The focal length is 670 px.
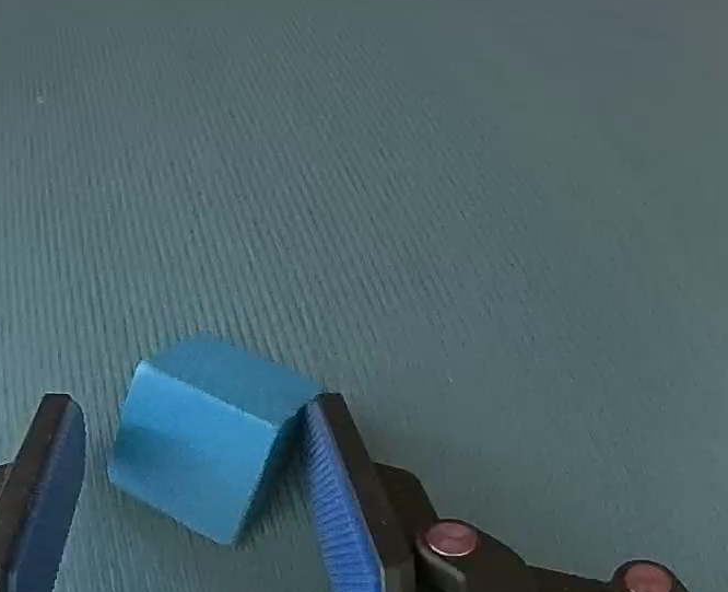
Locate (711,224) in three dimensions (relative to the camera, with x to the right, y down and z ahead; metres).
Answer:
(0.098, -0.017, 0.170)

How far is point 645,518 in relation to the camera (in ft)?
0.414

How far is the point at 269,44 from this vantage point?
0.205m

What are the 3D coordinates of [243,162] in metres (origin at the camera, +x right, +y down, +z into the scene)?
(-0.032, -0.035, 0.175)

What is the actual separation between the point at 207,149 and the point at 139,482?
0.096m

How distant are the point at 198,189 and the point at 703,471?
5.52 inches

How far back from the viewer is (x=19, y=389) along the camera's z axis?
0.134 metres

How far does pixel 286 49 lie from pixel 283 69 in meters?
0.010

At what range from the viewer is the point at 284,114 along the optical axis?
0.186 meters

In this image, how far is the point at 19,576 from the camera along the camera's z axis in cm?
7.1

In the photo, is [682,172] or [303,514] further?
[682,172]

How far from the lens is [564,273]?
159 millimetres

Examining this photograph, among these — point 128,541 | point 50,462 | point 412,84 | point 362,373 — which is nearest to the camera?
point 50,462

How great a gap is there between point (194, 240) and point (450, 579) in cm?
10.8

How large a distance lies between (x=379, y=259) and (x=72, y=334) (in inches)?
2.88

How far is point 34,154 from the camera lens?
0.174 m

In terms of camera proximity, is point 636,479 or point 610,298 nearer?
point 636,479

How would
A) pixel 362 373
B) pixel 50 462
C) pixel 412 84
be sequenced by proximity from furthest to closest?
1. pixel 412 84
2. pixel 362 373
3. pixel 50 462

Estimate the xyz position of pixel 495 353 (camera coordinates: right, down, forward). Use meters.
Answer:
(0.029, 0.013, 0.146)

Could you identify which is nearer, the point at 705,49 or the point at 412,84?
the point at 412,84

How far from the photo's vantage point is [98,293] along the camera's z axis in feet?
0.489

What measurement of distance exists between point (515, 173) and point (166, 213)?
0.092 metres

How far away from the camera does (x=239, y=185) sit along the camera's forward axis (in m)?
0.170
